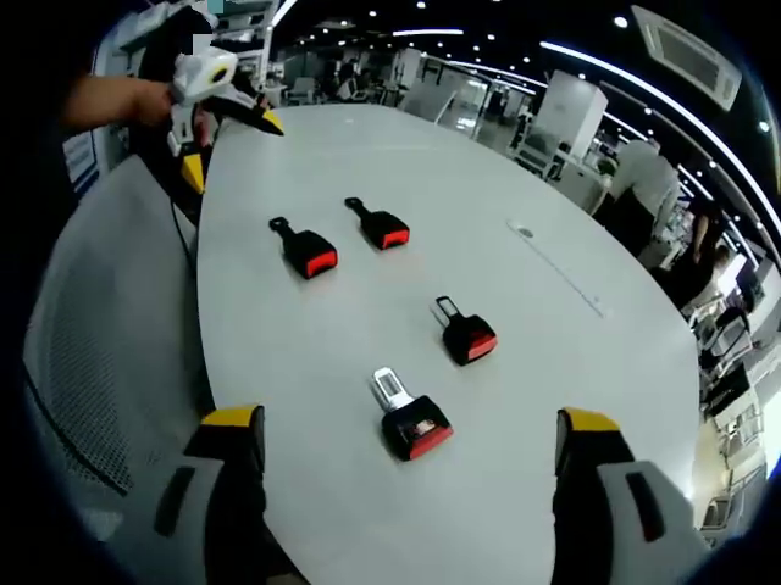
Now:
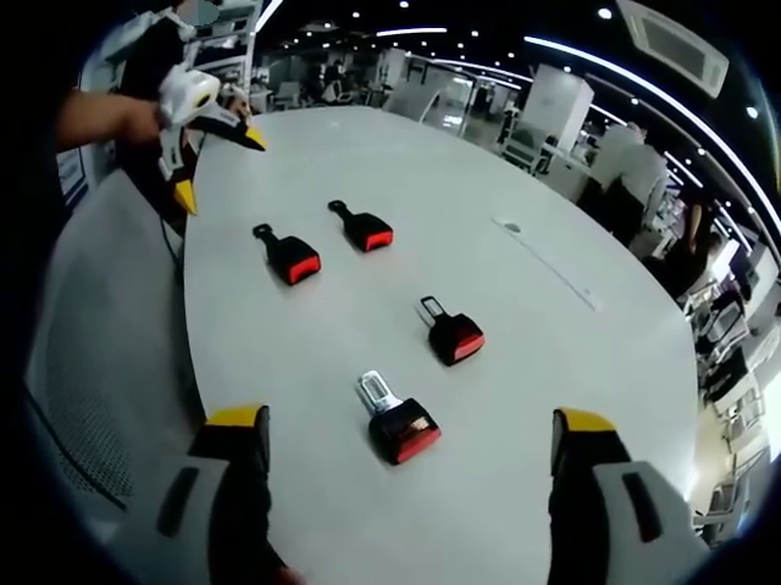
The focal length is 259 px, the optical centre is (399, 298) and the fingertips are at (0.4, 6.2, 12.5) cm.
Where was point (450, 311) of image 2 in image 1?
[465, 312]
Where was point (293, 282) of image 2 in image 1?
[309, 276]
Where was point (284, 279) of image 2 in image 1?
[301, 273]
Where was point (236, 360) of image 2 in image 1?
[247, 353]
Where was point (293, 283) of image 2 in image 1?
[309, 277]
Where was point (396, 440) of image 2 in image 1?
[409, 437]
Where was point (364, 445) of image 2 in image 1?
[376, 441]
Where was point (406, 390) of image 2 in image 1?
[420, 388]
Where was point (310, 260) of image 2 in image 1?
[327, 255]
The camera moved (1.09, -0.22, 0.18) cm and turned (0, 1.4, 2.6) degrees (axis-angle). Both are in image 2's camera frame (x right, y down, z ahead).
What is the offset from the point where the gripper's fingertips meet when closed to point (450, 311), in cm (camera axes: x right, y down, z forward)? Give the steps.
In image 1: (465, 312)
Lens distortion: small
Corrected for the turn = (465, 312) rotated by (0, -1.4, -2.6) degrees = (459, 309)
Disparity in x = 459 − 450 = 9 px, too small to triangulate
Estimated depth ≈ 32.0 cm
Right of the camera = (x − centre x) × depth / focal length = (450 − 399) × 32.0 / 259 = 6.3 cm
Down from the camera = (y − centre y) × depth / focal length = (311 − 298) × 32.0 / 259 = 1.6 cm
Offset = (right, down, depth) − fingertips = (6.3, 1.6, 32.0) − (0.4, 6.2, 12.5) = (5.9, -4.6, 19.5) cm
Is that point where the fingertips would close? no
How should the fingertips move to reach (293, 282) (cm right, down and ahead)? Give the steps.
In image 1: (309, 276)
Lens distortion: small
Corrected for the turn = (309, 276) rotated by (0, -1.4, -2.6) degrees = (301, 280)
Disparity in x = 301 − 293 = 8 px, too small to triangulate
Estimated depth ≈ 29.3 cm
Right of the camera ≈ -12.8 cm
Down from the camera ≈ -2.0 cm
Offset = (right, down, depth) − fingertips = (-12.8, -2.0, 29.3) − (0.4, 6.2, 12.5) = (-13.2, -8.2, 16.8) cm
Is that point where the fingertips would close? no
